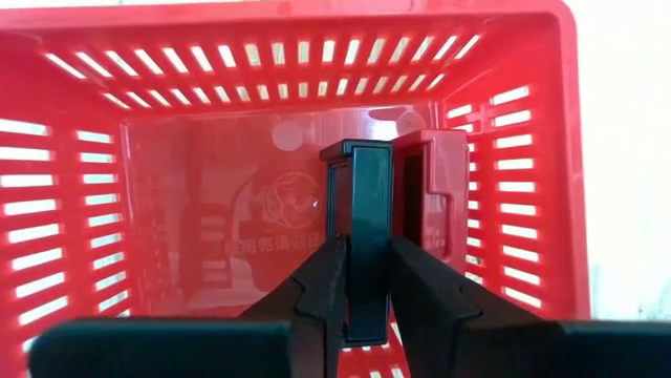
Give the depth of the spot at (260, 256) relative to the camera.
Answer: 13.4 cm
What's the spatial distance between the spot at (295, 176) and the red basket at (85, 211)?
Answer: 7.1 cm
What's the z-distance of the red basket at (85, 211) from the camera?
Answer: 10.9 cm
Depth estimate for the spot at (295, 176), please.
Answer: 13.5 cm
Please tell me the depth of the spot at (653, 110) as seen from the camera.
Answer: 15.3 cm
